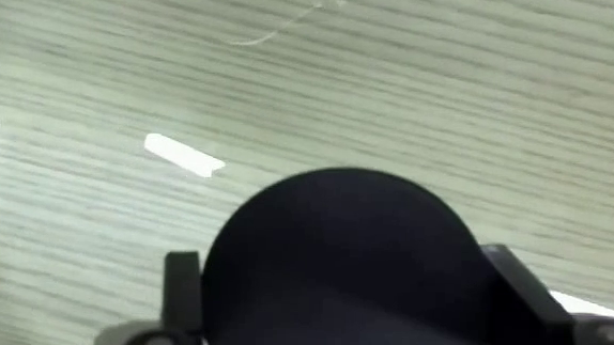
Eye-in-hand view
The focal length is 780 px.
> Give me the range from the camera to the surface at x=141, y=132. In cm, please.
Approximately 26.2cm.
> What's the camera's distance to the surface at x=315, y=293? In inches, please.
It's roughly 6.0in from the lens.
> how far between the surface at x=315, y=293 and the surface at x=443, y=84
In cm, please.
14.0cm or so.
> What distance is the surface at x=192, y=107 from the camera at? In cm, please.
Maybe 26.2cm.
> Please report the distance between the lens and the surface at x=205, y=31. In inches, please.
Looks like 10.1in.
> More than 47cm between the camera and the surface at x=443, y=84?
no
